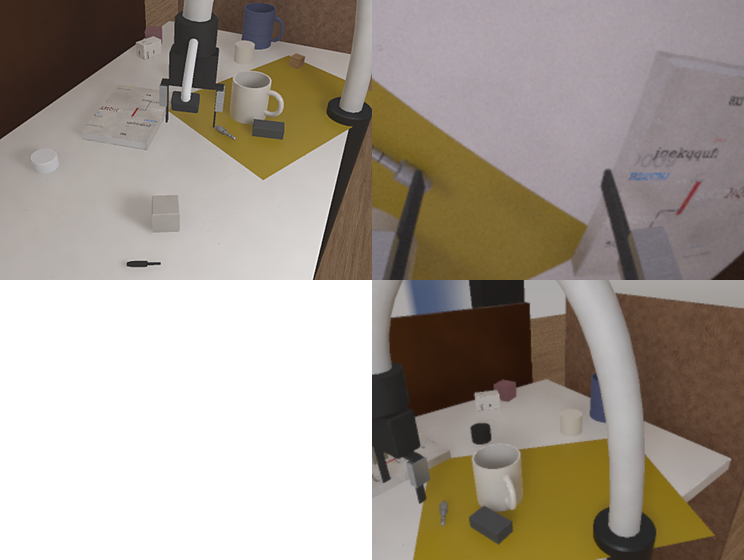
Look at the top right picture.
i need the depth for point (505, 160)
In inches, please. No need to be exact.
7
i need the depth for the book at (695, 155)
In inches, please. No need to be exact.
7
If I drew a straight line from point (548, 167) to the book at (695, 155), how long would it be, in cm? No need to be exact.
9
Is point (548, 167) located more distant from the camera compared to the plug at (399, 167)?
yes
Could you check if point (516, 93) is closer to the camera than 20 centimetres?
yes
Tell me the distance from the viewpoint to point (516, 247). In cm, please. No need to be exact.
25
